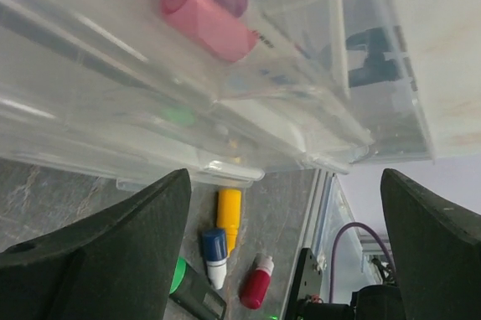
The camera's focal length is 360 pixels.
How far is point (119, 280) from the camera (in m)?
0.086
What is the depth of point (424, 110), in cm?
12.4
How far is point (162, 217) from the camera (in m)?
0.116
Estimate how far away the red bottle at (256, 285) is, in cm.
36.6
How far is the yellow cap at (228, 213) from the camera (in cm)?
32.5
